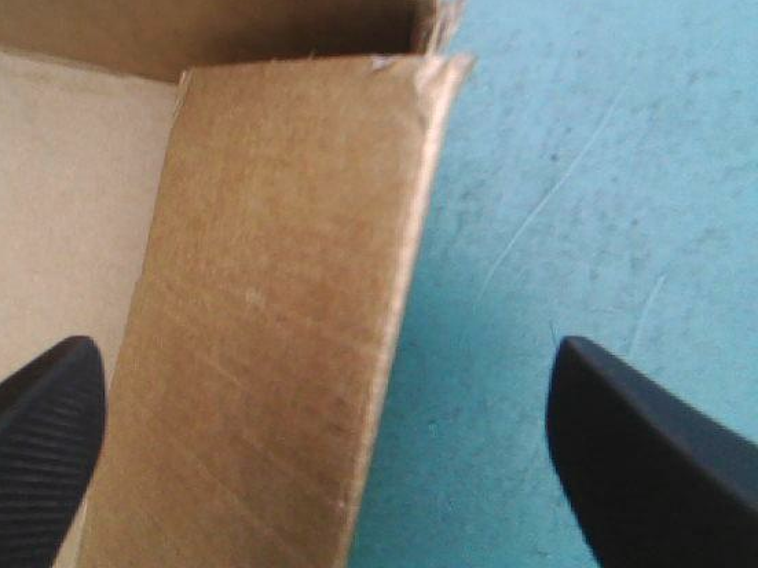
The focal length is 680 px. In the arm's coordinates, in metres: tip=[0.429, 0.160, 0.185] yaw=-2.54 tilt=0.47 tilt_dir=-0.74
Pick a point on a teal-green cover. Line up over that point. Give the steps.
Teal-green cover: pixel (564, 114)
Where the gripper would land: (323, 384)
Error right in the image ≈ 0.067 m
Error up in the image ≈ 0.071 m
Image right, in the arm's axes = (cos(yaw), sin(yaw)) = (cos(-2.54), sin(-2.54)) = (-0.824, -0.566)
Image up, in the arm's axes = (-sin(yaw), cos(yaw)) = (0.566, -0.824)
Move = error right · image right + error up · image up = 0.067 · (-0.824, -0.566) + 0.071 · (0.566, -0.824) = (-0.015, -0.096) m
Target = tip + move = (0.429, 0.160) + (-0.015, -0.096) = (0.414, 0.064) m
Distance to move = √((-0.015)² + (-0.096)²) = 0.097 m
Lined up before the move (within 0.02 m)? 0.097 ≥ 0.02, so no
